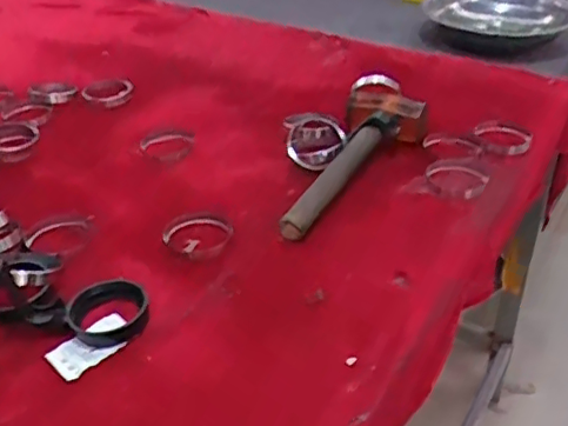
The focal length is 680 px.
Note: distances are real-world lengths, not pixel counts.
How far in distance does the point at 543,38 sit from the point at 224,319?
1.936 ft

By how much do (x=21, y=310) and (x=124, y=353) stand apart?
9.8 cm

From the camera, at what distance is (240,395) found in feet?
1.731

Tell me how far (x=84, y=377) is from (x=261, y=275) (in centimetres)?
18.0

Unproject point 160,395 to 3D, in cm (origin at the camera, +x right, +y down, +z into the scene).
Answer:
(-9.5, 14.0, 52.0)

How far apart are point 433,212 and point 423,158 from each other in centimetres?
8.9

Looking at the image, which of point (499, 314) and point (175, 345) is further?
point (499, 314)

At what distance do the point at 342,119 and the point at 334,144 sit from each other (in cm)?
5.5

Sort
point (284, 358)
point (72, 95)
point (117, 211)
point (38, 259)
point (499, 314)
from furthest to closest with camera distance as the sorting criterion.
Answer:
point (499, 314) → point (72, 95) → point (117, 211) → point (38, 259) → point (284, 358)

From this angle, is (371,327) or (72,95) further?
(72,95)

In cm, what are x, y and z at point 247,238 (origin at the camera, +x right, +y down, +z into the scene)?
(-3.7, 2.5, 67.9)

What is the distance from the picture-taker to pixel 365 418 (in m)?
0.517

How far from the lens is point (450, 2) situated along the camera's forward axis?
3.182 feet

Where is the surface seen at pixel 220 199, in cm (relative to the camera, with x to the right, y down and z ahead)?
(-7.0, -1.5, 74.2)

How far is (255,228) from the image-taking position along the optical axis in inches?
27.06

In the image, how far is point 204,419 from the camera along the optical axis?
50.8cm

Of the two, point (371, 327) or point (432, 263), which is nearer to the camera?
point (371, 327)

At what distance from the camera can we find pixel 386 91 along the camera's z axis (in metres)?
0.788

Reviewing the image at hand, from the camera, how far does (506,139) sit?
2.457 ft

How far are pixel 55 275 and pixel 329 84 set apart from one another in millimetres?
463

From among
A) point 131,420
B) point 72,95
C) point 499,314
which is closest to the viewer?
point 131,420

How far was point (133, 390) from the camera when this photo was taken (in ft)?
1.707

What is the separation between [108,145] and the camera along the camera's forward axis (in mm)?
840
